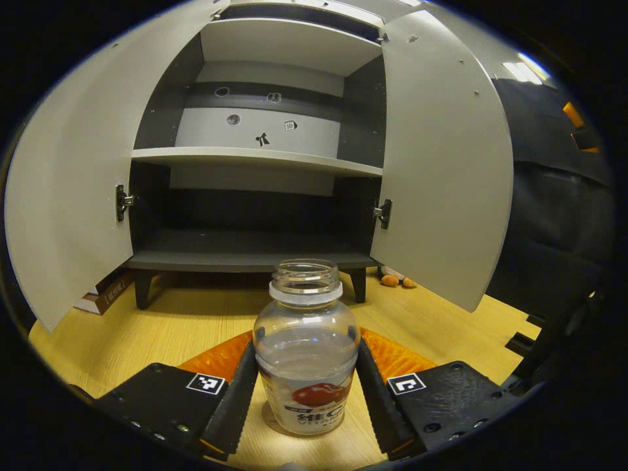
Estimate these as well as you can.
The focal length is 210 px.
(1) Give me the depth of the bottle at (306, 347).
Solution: 9 cm
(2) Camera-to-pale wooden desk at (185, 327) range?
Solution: 29 cm
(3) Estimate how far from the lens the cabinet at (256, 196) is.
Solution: 54 cm
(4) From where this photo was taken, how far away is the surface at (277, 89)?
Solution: 48 cm
